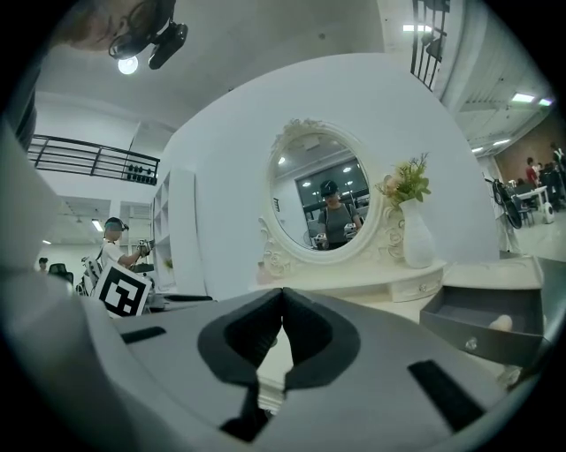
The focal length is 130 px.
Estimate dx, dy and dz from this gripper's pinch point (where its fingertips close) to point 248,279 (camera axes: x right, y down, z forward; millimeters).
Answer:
(-190, 273, 632)

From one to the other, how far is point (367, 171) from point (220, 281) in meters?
1.089

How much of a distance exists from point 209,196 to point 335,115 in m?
1.012

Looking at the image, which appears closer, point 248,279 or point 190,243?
point 248,279

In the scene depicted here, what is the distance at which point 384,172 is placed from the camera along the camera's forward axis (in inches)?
16.22

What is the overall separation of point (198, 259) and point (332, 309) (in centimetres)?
122.7

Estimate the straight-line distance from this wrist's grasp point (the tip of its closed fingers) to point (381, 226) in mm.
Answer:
476

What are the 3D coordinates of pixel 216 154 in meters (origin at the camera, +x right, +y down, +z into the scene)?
(-0.555, -0.583, 0.980)

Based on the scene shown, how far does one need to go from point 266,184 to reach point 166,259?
4.960 ft

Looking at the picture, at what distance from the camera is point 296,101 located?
1.977 feet

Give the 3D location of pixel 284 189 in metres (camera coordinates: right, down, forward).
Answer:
(0.010, -0.173, 0.646)

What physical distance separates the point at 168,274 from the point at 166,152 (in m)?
2.748

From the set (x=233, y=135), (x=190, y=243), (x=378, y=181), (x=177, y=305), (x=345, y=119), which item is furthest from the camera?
(x=190, y=243)

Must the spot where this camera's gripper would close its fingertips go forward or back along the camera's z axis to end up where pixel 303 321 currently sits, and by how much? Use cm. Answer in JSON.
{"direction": "back", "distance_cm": 3.0}

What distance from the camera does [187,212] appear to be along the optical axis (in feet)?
3.397

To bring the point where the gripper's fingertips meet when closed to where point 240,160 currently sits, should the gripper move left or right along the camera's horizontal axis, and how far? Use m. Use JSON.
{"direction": "left", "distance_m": 0.271}

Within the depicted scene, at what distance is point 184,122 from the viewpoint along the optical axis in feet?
6.748

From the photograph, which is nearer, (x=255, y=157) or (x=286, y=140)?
(x=286, y=140)

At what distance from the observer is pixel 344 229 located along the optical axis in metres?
0.501

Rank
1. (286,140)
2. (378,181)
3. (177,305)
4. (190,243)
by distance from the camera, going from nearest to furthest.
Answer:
(177,305)
(378,181)
(286,140)
(190,243)

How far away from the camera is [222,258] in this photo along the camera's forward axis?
86.9 cm

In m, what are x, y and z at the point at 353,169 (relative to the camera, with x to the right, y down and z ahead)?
(0.290, -0.223, 0.486)

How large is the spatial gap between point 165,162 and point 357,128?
3330mm

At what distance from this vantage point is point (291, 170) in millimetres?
629

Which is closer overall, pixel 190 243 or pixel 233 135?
pixel 233 135

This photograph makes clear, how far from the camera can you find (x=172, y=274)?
1207 millimetres

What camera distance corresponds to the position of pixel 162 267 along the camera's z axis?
3.860ft
